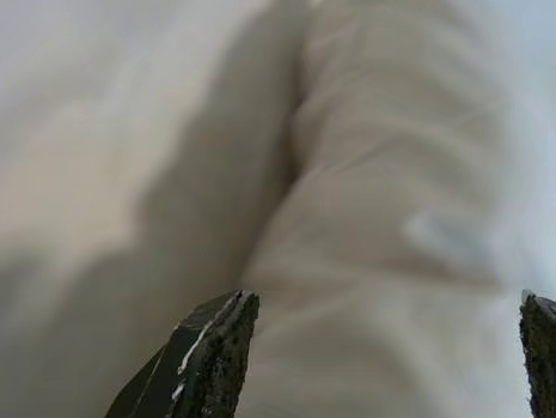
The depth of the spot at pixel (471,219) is 15.7 cm.
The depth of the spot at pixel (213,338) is 8.8 cm.
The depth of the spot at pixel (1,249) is 14.0 cm.
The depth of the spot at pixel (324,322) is 13.6 cm.
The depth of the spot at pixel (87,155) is 17.8 cm.
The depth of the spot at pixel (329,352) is 12.7 cm.
